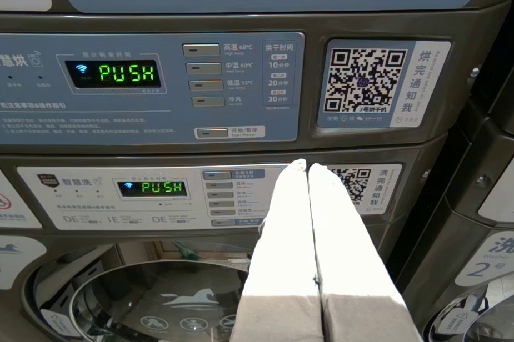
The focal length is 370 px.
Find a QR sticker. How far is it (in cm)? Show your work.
Position in the image: (365, 68)
Opposite edges: (328, 79), (397, 82)
Apparent span = √((397 - 328)² + (82 - 79)²) = 69 px
True span ≈ 6.0 cm
Distance from the camera = focal length · true span / apparent span = 370 · 6.0 / 69 = 32.2 cm
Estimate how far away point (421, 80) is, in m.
0.314
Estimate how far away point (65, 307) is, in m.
0.620
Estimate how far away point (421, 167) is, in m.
0.410
